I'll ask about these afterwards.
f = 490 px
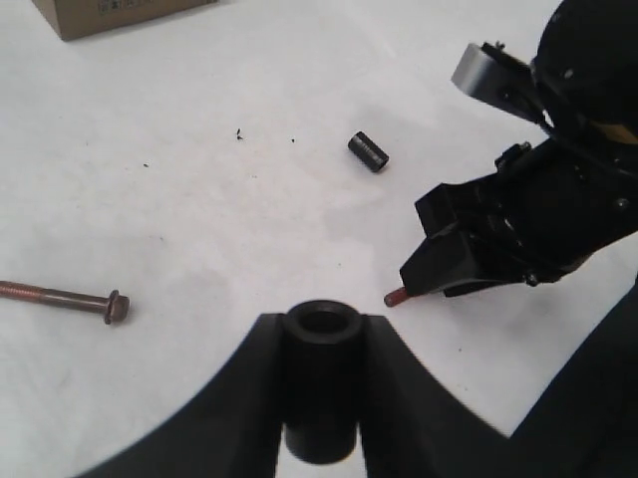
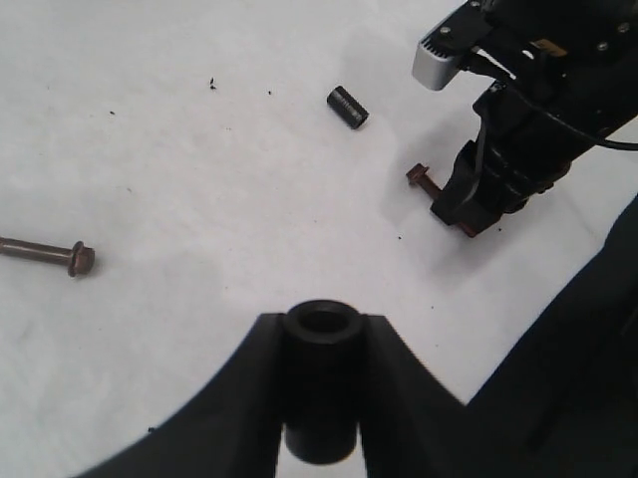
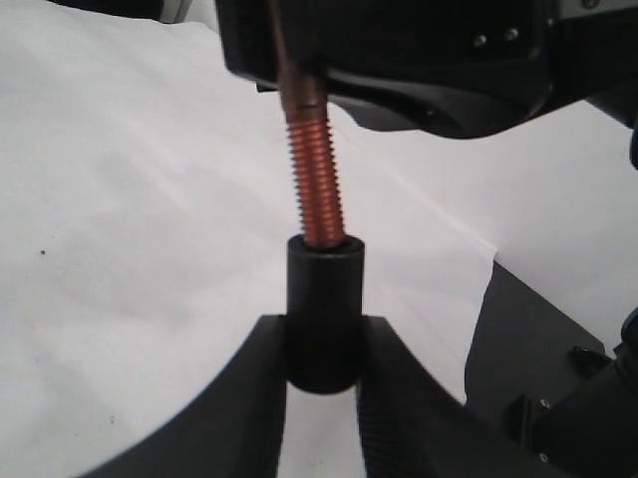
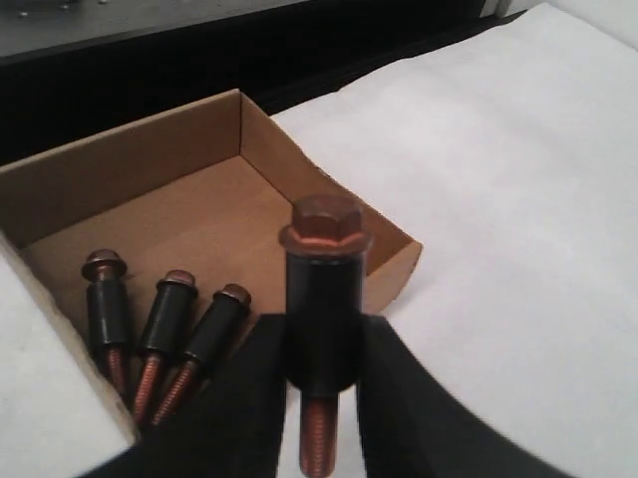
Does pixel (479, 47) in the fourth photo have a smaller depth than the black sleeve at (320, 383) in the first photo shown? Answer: No.
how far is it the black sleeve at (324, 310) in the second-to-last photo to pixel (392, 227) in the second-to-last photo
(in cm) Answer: 46.4 centimeters.
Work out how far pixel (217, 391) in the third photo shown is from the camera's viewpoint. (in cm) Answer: 8.1 centimeters.
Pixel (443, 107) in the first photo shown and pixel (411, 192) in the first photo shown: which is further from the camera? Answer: Pixel (443, 107) in the first photo shown.
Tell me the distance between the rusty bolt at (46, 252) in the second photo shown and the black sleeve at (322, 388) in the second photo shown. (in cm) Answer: 22.2 centimeters.
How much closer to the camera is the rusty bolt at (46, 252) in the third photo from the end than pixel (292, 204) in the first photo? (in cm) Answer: 9.6 centimeters.
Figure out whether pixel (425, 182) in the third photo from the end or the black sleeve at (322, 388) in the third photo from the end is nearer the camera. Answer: The black sleeve at (322, 388) in the third photo from the end.
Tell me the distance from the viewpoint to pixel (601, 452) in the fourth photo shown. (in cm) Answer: 23.6 centimeters.
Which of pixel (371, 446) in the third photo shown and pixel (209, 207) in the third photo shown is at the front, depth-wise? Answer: Pixel (371, 446) in the third photo shown.
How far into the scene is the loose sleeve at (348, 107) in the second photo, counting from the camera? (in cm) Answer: 38.2 centimeters.
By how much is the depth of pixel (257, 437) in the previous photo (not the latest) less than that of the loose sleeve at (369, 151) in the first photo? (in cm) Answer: 32.5 centimeters.
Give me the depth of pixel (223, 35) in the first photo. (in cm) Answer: 43.3 centimeters.
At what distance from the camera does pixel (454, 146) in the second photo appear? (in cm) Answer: 42.1 centimeters.
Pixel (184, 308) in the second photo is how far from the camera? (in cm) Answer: 28.7 centimeters.
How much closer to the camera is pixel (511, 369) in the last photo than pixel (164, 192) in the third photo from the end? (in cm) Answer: 5.9 centimeters.
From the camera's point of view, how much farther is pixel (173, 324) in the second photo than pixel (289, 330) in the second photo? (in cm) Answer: 17.8 centimeters.
